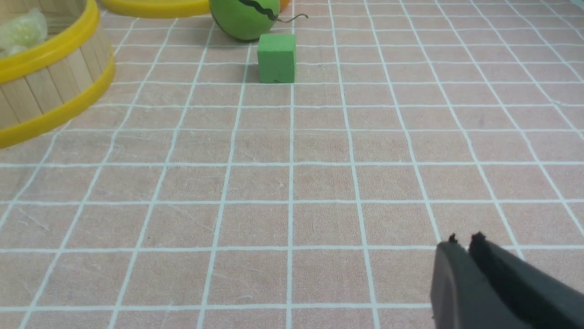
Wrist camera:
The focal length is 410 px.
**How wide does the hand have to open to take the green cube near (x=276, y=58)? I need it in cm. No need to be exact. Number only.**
4

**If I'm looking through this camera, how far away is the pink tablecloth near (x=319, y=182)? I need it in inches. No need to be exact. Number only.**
12

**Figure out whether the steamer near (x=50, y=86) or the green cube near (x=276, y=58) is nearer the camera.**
steamer

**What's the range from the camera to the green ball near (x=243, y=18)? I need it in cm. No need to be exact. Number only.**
43

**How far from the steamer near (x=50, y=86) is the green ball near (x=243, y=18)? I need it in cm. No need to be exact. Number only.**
19

